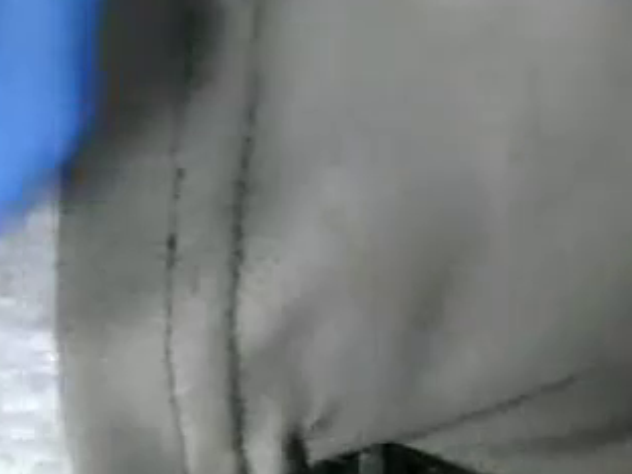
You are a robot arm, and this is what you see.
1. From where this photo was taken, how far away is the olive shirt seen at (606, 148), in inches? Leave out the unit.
4.1
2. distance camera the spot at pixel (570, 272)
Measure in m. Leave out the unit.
0.108
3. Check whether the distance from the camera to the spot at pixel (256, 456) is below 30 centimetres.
Yep.
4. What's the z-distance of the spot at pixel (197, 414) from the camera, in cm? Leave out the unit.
11.8
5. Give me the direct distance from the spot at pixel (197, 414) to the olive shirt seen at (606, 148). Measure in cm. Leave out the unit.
6.0
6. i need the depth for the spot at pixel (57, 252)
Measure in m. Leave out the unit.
0.115
